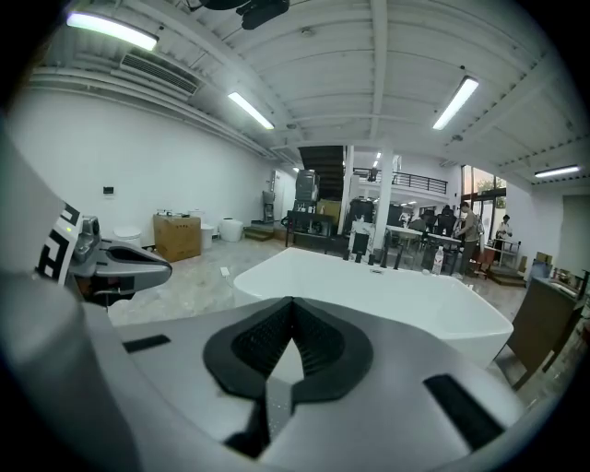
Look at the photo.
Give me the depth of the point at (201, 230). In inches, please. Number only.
85.2
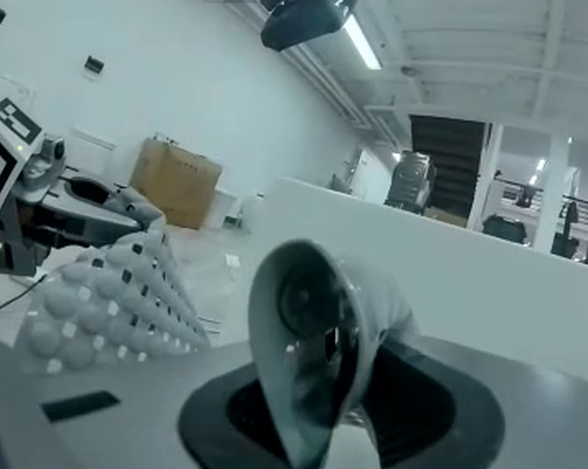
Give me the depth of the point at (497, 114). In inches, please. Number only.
90.6
